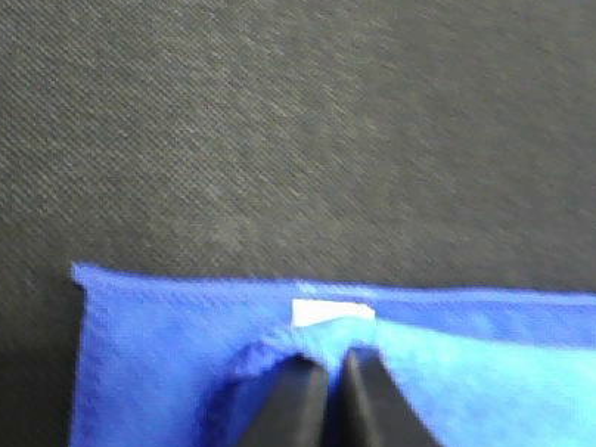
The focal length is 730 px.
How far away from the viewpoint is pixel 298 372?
10.6 cm

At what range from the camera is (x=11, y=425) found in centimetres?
16.4

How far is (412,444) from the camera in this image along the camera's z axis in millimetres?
87

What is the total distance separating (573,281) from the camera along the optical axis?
25.1 centimetres

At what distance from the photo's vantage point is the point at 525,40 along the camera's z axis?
290 mm

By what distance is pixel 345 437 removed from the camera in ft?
0.327

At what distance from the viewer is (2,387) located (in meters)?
0.167
